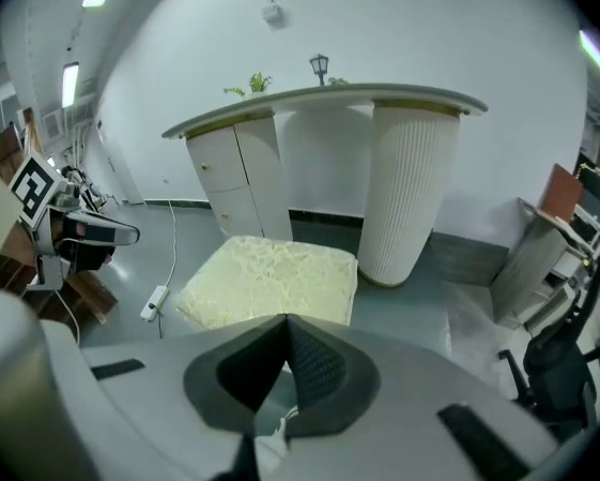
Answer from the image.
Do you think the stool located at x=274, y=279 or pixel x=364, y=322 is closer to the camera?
The stool located at x=274, y=279
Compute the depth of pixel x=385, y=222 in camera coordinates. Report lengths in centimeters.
55.9 centimeters
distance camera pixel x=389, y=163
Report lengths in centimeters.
43.8 centimeters
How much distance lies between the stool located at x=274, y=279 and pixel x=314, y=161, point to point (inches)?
33.2 inches
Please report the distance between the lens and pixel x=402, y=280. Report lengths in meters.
0.712 meters
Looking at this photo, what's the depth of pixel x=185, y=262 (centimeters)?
99.7 centimeters
